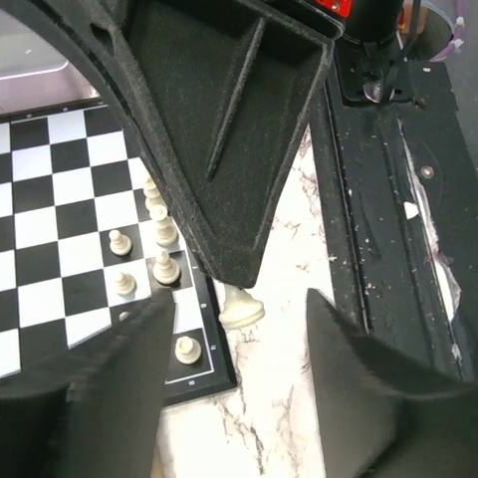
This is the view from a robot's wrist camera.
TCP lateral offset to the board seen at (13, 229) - 18.4 centimetres left
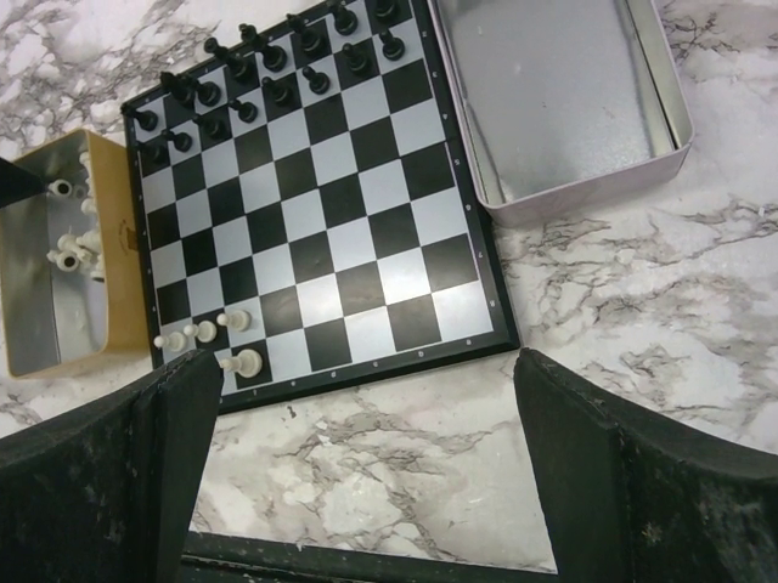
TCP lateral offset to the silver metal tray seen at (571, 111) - 12.4 centimetres right
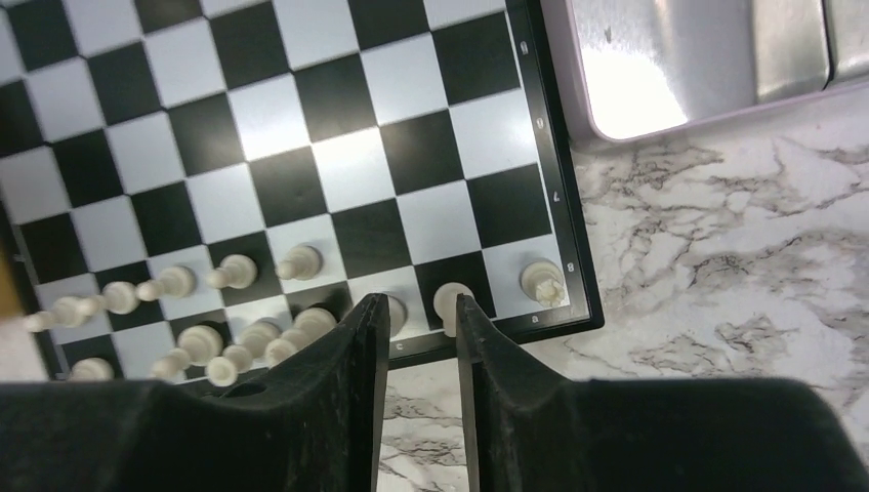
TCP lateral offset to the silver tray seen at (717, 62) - 12.6 centimetres right
